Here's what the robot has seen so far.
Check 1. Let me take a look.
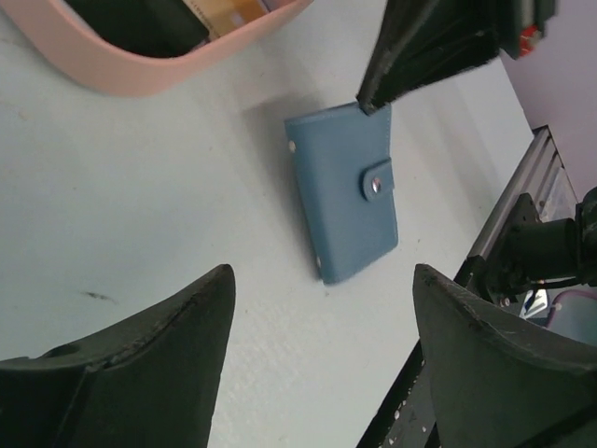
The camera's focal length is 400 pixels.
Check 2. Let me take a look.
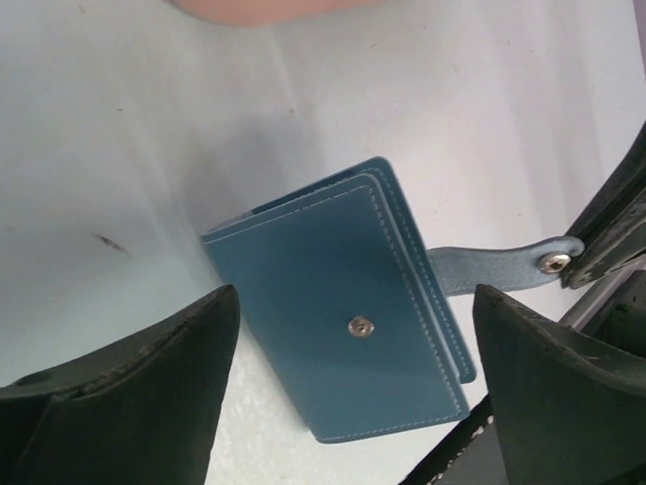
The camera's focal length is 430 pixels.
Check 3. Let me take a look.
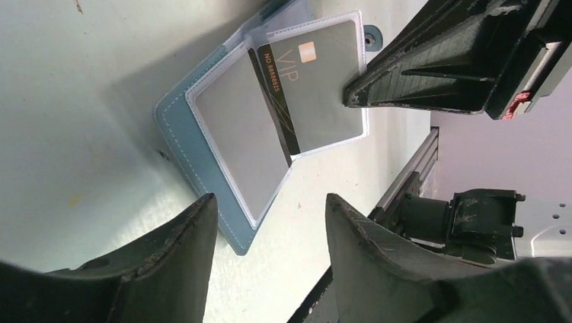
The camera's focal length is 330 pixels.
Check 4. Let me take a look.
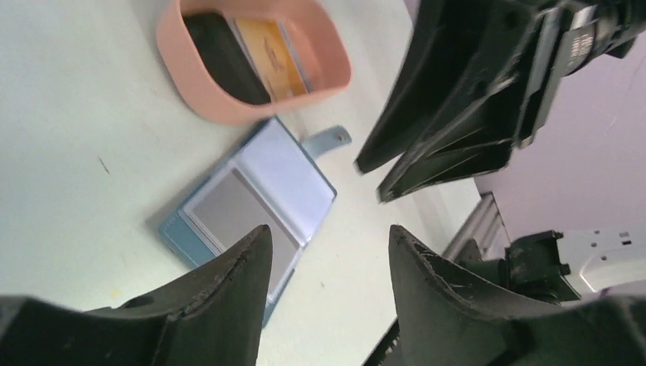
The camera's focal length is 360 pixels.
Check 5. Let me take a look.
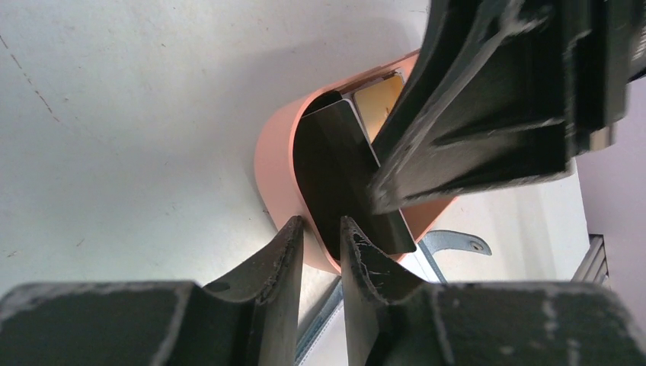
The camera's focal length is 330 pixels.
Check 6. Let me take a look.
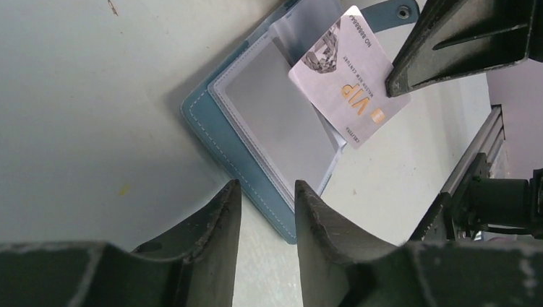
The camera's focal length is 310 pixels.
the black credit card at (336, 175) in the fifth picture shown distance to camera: 6.3 inches.
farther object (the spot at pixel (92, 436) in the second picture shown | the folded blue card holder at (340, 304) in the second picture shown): The folded blue card holder at (340, 304) in the second picture shown.
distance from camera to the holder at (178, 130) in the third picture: 5.6 inches.
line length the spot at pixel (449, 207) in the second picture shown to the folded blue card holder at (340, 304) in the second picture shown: 5.4 inches.
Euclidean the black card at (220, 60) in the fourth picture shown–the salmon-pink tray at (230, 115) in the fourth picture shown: 2.3 inches.
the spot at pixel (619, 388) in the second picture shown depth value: 2.5 inches.
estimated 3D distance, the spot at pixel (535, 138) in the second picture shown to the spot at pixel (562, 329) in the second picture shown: 10.9 inches.
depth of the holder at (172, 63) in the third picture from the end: 9.8 inches.
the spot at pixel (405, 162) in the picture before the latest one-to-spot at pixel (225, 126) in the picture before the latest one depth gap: 1.2 inches.
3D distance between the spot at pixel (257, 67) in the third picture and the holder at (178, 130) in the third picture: 2.6 inches.
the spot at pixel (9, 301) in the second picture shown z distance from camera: 5.6 inches.
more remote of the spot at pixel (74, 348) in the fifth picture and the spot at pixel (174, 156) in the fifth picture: The spot at pixel (174, 156) in the fifth picture.
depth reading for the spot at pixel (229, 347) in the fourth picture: 3.4 inches.
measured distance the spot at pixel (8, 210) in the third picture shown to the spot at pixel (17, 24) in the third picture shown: 2.4 inches.
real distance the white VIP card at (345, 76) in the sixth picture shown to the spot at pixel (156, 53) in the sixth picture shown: 4.4 inches.
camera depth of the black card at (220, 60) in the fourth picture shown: 11.3 inches.
